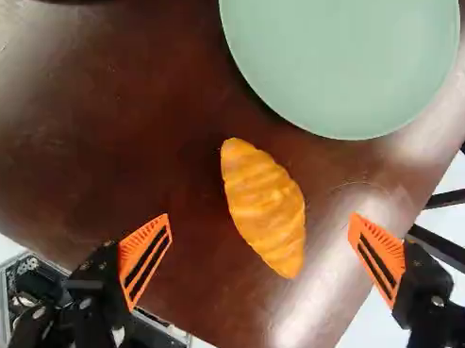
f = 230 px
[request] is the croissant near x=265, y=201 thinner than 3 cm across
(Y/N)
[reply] N
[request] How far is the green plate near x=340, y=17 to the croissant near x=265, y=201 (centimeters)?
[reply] 20.1 cm
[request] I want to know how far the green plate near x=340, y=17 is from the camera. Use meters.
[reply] 0.228 m
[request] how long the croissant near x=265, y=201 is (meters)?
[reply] 0.123 m
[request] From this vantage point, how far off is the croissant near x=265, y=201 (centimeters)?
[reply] 18.7 cm
